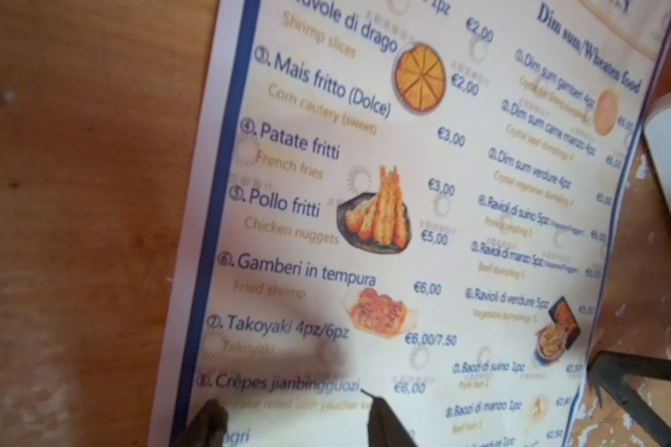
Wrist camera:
the flexible glossy white menu sheet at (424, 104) distance from fingertips ... 4 inches
